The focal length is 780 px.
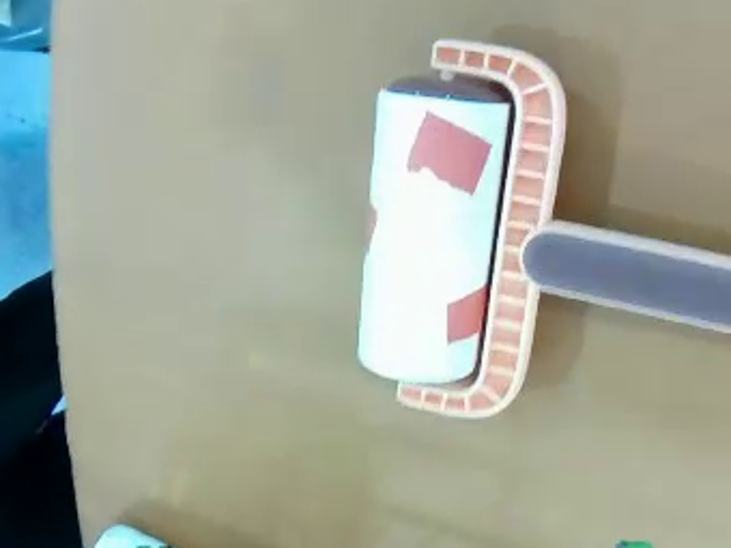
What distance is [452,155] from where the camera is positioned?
0.827 feet

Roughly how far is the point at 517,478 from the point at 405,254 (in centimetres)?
11.1

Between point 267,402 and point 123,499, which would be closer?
point 267,402

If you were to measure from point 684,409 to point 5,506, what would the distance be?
74.8 cm

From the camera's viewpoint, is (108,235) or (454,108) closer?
(454,108)

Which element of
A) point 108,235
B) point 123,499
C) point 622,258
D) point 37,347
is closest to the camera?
point 622,258

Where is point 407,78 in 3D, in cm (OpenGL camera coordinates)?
(1.5, 7.1, -27.9)

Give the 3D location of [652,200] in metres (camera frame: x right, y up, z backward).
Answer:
(0.098, 0.027, -0.256)

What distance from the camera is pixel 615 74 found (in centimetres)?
25.2

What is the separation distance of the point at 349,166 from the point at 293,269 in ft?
0.179

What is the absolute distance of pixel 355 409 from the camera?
340 millimetres

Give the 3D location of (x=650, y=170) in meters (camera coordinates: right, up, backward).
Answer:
(0.097, 0.037, -0.254)

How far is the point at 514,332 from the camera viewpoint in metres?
0.273

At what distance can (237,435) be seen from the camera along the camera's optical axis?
38.0cm

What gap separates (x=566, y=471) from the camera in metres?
0.297

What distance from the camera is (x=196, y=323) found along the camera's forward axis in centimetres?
37.4

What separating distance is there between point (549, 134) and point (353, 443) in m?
0.169

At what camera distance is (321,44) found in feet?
1.000

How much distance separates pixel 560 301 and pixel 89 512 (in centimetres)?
34.0

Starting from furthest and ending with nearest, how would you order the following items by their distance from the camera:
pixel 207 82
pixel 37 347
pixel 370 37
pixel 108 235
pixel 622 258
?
pixel 37 347
pixel 108 235
pixel 207 82
pixel 370 37
pixel 622 258

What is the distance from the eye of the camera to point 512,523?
1.032 feet

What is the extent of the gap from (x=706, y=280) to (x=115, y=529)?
1.208ft

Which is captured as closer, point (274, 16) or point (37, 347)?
point (274, 16)
